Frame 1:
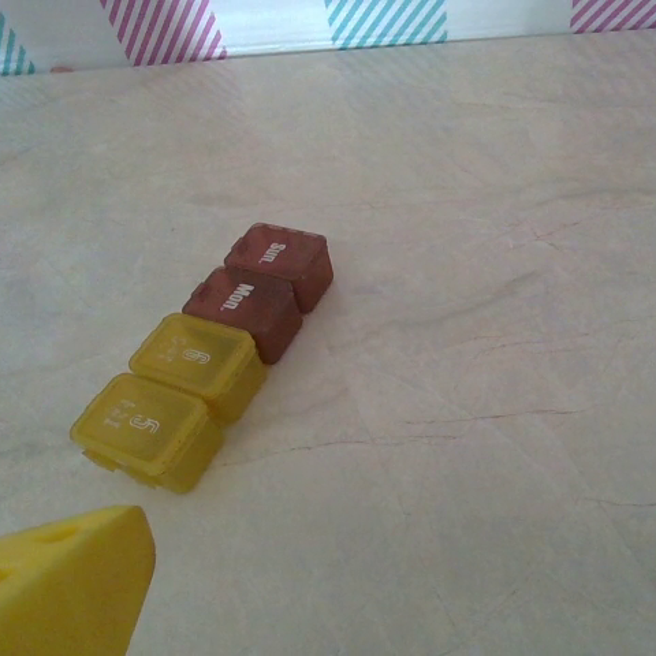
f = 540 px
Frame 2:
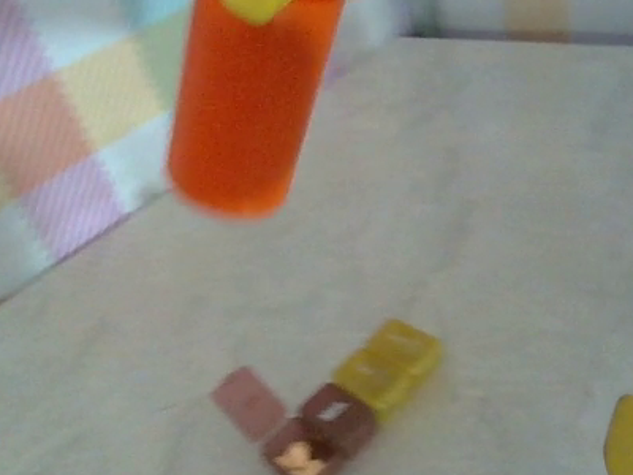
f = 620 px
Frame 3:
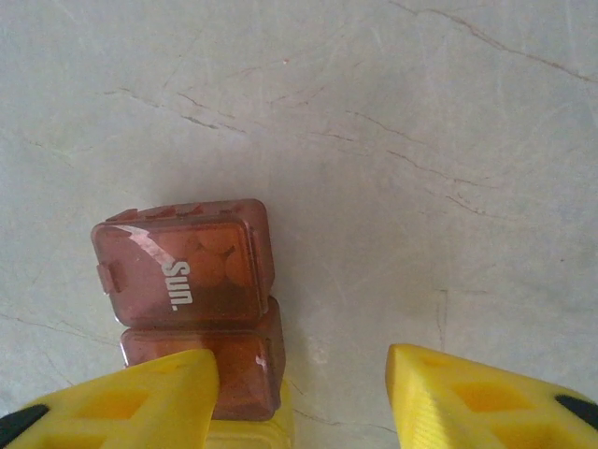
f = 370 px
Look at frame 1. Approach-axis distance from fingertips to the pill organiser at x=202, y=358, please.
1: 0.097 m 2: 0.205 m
1

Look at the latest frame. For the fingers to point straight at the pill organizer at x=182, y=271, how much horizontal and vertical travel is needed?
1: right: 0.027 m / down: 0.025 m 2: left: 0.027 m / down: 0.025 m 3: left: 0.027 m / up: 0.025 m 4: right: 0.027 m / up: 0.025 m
3

